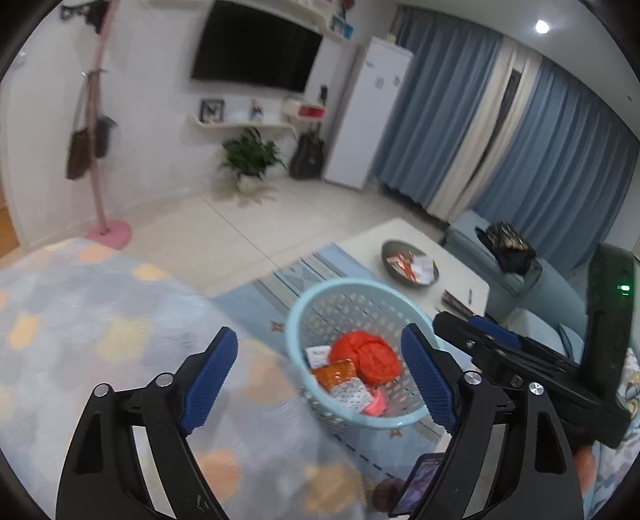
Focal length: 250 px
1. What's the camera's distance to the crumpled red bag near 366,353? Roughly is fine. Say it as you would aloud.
Forty-three centimetres.
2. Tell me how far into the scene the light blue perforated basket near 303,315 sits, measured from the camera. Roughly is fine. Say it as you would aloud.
Thirty-six centimetres.
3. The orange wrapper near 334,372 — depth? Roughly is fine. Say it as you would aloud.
Forty-two centimetres.
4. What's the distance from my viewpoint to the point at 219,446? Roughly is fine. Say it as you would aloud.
Thirteen centimetres.
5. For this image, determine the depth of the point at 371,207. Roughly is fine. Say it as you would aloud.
Two hundred forty-five centimetres.
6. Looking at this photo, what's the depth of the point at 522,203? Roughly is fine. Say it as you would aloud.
One hundred eighty-one centimetres.
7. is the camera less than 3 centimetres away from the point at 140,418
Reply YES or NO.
NO.
